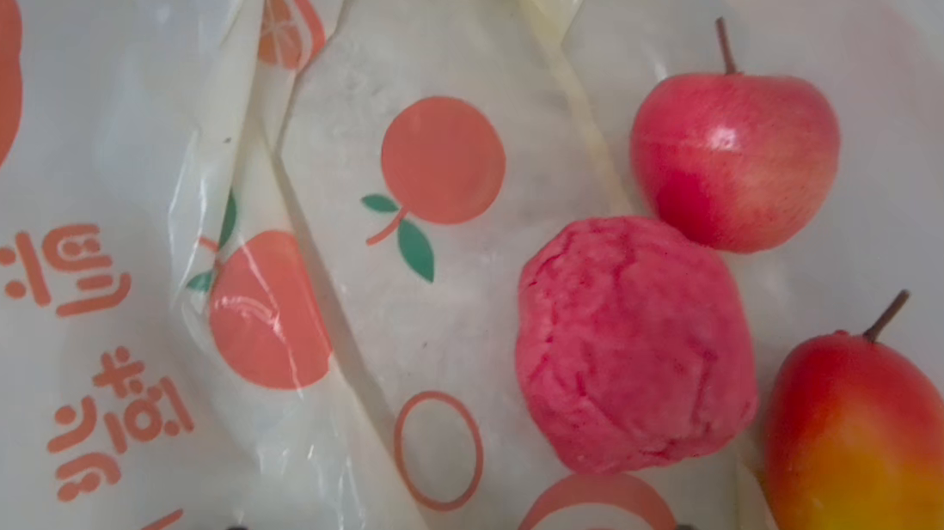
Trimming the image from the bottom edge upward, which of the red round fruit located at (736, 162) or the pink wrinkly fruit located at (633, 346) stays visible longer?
The red round fruit.

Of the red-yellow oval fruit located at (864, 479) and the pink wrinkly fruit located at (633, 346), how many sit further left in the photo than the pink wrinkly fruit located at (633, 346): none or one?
None.

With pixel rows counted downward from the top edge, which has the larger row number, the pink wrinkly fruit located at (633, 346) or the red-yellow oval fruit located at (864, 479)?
The red-yellow oval fruit.

